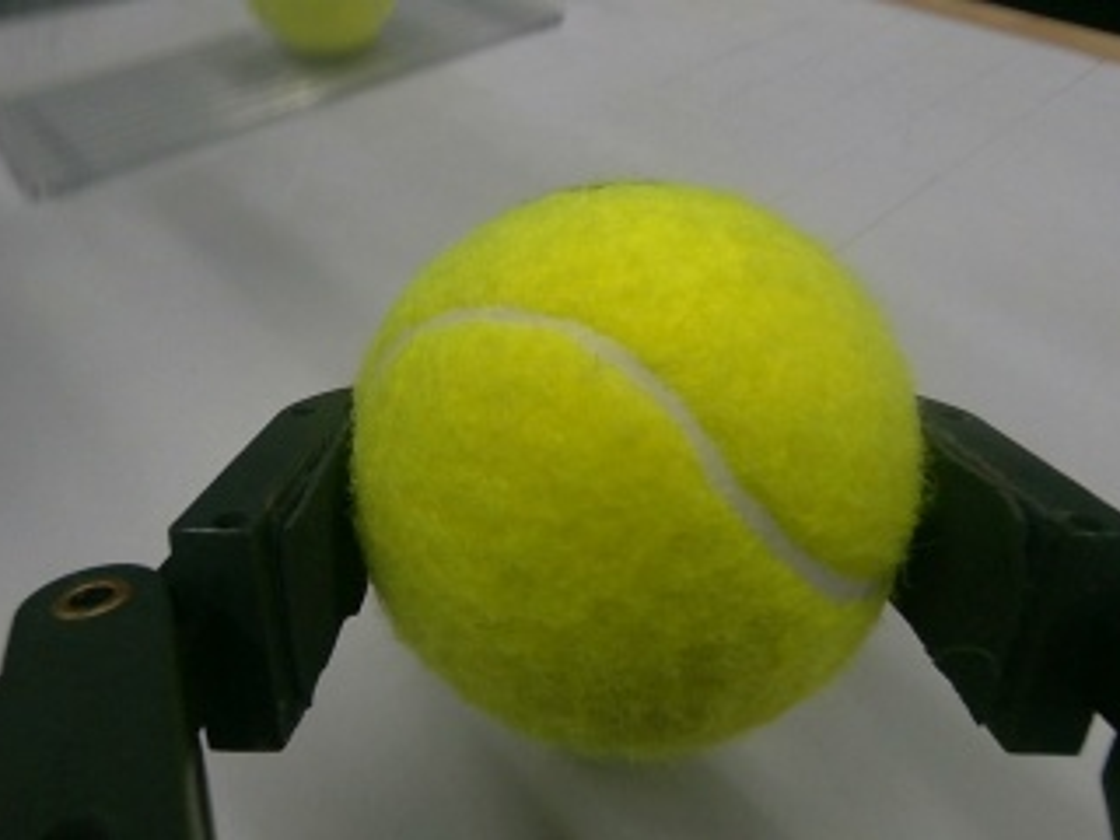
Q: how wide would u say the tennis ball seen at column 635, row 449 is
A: It's about 5.6 cm across.
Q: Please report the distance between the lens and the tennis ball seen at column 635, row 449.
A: 6.4 cm from the camera.
